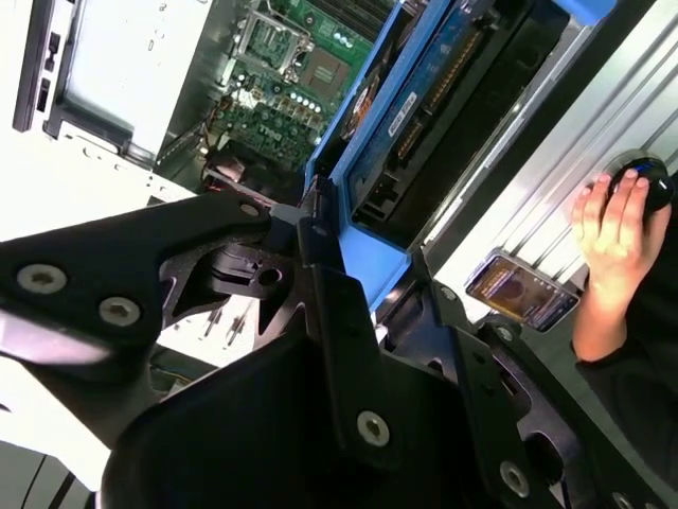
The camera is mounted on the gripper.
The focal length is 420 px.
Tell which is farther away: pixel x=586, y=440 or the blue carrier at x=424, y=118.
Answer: The blue carrier at x=424, y=118
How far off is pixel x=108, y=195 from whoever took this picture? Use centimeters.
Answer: 34.9 cm
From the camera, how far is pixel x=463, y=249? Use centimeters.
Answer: 56.7 cm
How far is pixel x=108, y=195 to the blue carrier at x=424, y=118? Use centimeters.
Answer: 31.4 cm
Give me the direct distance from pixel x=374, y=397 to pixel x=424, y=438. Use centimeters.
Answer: 1.4 cm
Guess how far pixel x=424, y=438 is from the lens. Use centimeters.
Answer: 7.5 cm
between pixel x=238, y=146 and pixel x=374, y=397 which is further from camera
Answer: Pixel x=238, y=146
